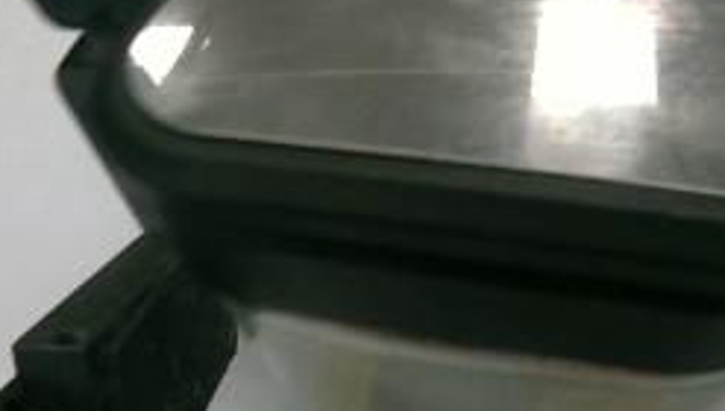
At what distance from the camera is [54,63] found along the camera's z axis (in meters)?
0.217

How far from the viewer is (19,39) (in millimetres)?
228

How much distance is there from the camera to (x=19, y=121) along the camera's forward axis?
0.201 m

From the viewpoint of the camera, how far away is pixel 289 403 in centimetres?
13.3

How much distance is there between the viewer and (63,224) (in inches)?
6.83

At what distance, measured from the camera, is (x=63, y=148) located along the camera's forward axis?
0.191 metres

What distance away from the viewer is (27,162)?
19.0cm
